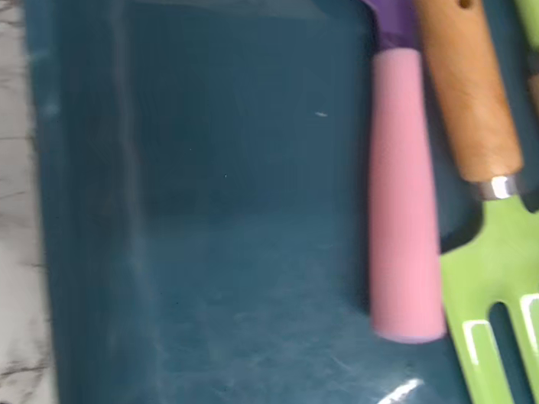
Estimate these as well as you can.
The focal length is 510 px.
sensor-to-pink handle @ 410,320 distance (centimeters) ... 18
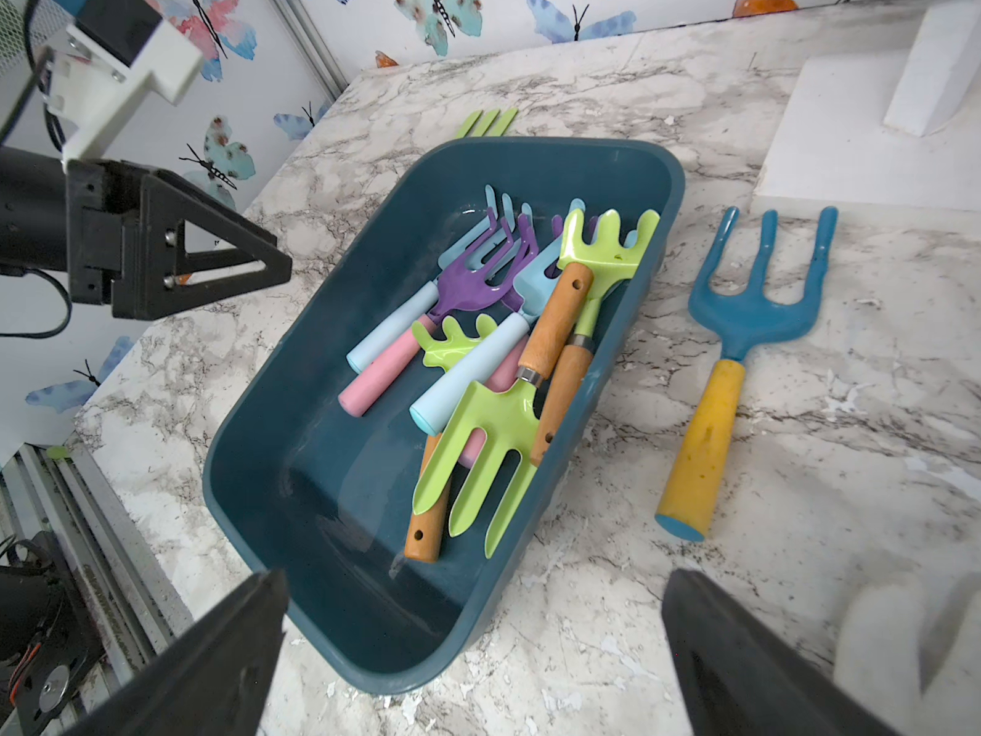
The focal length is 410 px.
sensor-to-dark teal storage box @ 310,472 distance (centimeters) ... 35
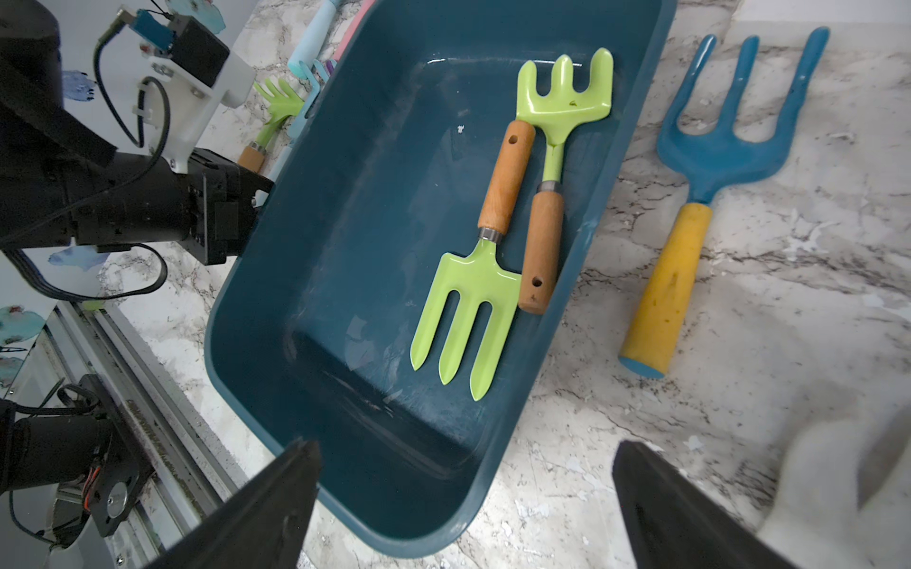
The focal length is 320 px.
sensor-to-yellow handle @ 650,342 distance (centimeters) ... 18
